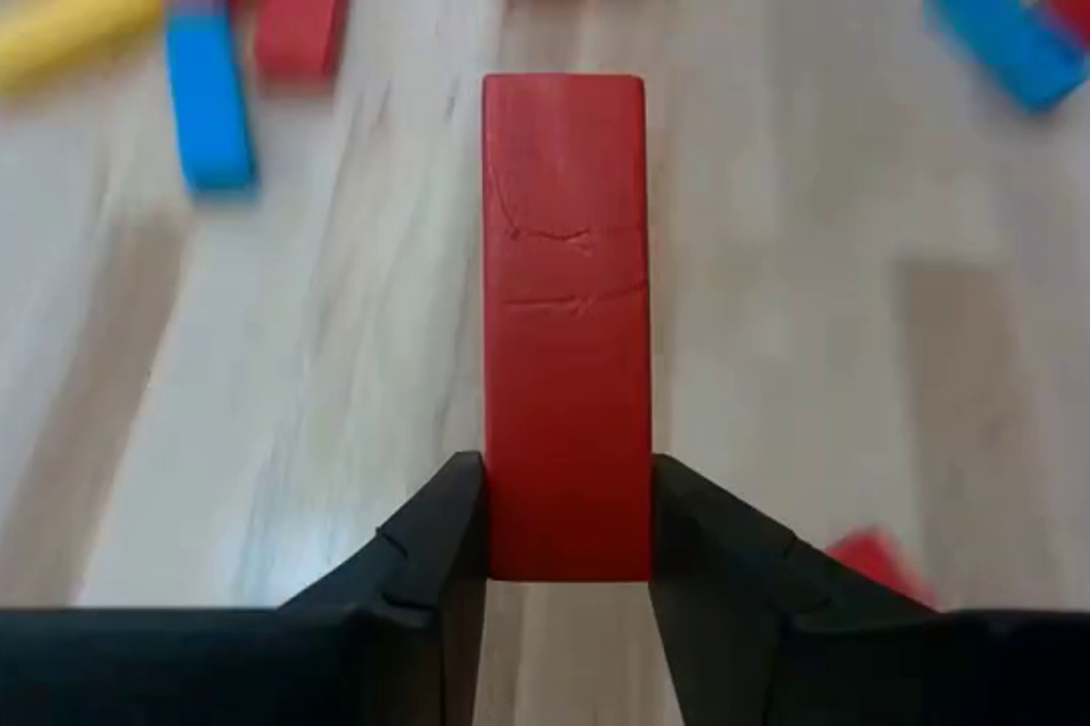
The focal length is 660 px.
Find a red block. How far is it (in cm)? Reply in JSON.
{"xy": [568, 299], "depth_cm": 9.4}
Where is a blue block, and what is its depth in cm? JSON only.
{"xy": [212, 134], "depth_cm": 23.3}
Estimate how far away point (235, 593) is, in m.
0.19
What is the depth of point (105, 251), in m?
0.23
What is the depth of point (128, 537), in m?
0.20
